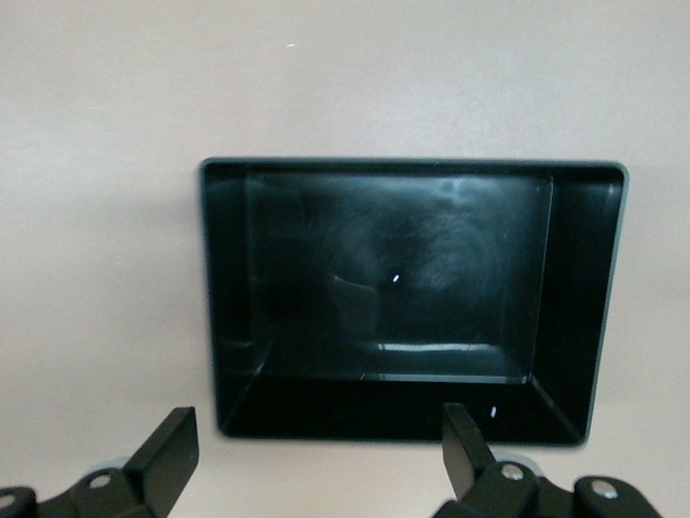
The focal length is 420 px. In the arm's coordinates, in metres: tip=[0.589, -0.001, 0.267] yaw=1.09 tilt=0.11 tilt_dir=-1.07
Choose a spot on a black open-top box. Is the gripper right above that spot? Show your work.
Black open-top box: at (399, 291)
Spot straight below the gripper: (350, 263)
Gap right in the image ~ 0.051 m
Gap up in the image ~ -0.030 m
Image right, in the arm's axes = (cos(yaw), sin(yaw)) = (cos(1.09), sin(1.09)) = (0.462, 0.887)
Image up, in the arm's axes = (-sin(yaw), cos(yaw)) = (-0.887, 0.462)
Move = gap right * image right + gap up * image up = 0.051 * (0.462, 0.887) + (-0.030) * (-0.887, 0.462) = (0.050, 0.031) m
Target = tip + move = (0.589, -0.001) + (0.050, 0.031) = (0.639, 0.030) m
Distance to move = sqrt(0.050**2 + 0.031**2) = 0.059 m
Lined up (within 0.02 m)? 0.059 >= 0.02, so no
